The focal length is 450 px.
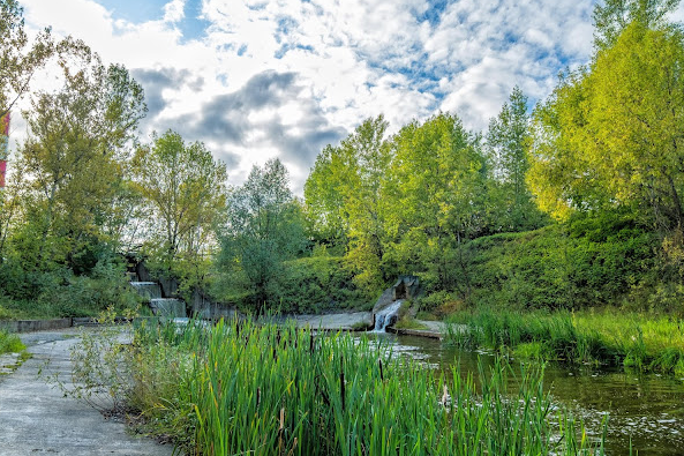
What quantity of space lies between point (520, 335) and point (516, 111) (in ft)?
78.9

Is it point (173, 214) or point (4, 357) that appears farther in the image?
point (173, 214)

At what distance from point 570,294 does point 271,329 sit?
45.1 ft

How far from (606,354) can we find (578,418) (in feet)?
16.0

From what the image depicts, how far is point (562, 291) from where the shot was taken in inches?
627

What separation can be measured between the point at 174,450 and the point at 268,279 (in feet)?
63.2

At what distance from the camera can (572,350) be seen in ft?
28.4

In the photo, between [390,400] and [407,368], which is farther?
[407,368]

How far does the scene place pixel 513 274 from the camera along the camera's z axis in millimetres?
18287

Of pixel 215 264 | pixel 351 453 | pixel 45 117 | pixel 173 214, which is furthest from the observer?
pixel 173 214

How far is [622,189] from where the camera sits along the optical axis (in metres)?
12.2

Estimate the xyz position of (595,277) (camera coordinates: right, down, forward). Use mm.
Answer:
(8702, 1702, 15486)

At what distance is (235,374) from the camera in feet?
7.50

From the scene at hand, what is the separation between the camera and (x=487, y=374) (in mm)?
7024

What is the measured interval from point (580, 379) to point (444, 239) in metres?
11.7

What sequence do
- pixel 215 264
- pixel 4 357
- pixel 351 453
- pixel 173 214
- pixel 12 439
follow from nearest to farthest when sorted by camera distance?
1. pixel 351 453
2. pixel 12 439
3. pixel 4 357
4. pixel 215 264
5. pixel 173 214

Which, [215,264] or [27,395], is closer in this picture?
[27,395]

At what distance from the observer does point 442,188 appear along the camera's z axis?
1963 cm

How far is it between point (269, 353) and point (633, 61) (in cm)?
1387

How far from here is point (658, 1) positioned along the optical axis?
1770 cm

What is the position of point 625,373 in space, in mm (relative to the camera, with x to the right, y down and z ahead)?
(4672, 2395, 7435)

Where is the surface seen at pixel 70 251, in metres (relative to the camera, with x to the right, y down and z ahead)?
(-10.51, 0.89, 17.09)

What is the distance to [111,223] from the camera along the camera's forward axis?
2336cm
